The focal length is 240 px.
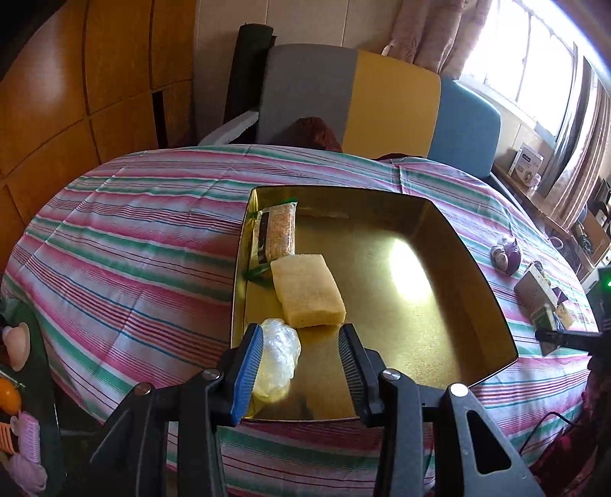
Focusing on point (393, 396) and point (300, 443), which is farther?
point (300, 443)

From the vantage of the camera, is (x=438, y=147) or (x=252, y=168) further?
(x=438, y=147)

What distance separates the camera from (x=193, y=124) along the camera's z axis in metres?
1.109

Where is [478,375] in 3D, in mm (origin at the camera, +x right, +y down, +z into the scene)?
(205, 125, 191)

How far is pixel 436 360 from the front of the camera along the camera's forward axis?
208 mm

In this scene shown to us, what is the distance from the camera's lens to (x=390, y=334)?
22.8 centimetres

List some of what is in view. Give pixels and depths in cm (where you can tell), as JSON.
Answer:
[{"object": "wrapped snack packet", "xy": [277, 235], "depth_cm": 26.2}, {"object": "yellow sponge", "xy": [307, 291], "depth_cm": 21.2}, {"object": "gold-lined box", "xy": [474, 263], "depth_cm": 23.5}, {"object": "chair", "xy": [382, 103], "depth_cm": 74.9}, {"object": "crumpled clear plastic bag", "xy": [277, 352]}]

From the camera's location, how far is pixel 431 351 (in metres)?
0.215

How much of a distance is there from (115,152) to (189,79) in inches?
25.76

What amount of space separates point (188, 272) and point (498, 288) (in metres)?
0.477

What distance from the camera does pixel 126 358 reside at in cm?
17.6

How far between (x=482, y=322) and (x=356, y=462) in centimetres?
21.1

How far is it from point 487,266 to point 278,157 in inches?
18.81

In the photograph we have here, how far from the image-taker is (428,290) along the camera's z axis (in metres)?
0.270

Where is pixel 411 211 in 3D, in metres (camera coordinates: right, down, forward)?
(0.178, -0.089, 0.339)

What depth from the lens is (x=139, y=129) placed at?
2.362 ft

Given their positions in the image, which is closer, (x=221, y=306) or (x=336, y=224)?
(x=221, y=306)

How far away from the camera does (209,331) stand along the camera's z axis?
0.700 ft
